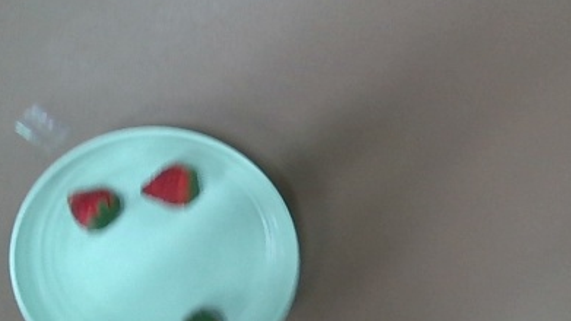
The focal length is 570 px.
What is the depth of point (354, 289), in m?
0.46
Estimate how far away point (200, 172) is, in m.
0.41
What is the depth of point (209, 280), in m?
0.42
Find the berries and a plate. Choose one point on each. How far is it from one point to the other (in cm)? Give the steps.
Berries: at (95, 206), depth ≈ 38.9 cm
Plate: at (145, 275), depth ≈ 41.0 cm
Offset across the image ≈ 5.8 cm
Depth offset = 41.0 - 38.9 = 2.1 cm
Distance = √(offset across the image² + depth offset²) = √(5.8² + 2.1²) = 6.2 cm
